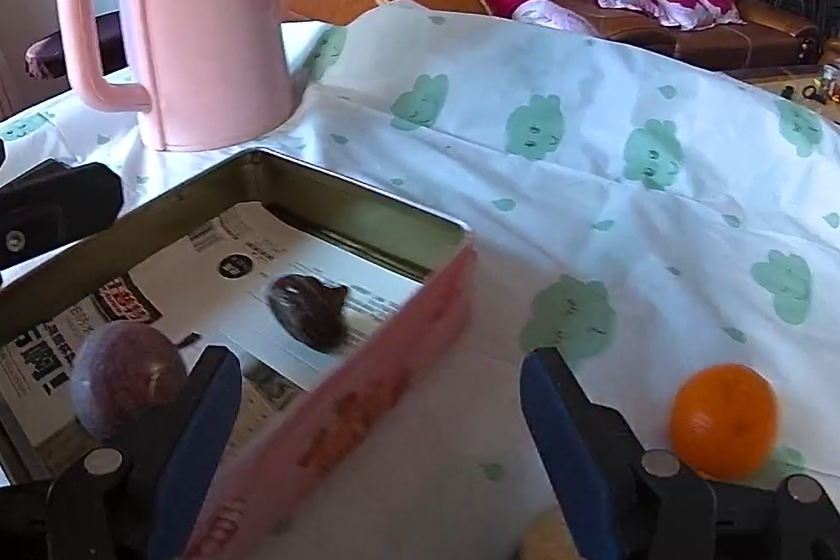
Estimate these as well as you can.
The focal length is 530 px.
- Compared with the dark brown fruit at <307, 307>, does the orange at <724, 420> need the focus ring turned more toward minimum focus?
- Yes.
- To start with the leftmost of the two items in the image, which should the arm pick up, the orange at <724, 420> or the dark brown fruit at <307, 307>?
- The dark brown fruit.
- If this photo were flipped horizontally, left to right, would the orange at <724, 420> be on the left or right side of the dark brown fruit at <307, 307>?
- Left.
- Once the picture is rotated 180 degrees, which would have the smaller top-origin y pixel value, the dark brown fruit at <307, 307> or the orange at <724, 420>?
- The orange.
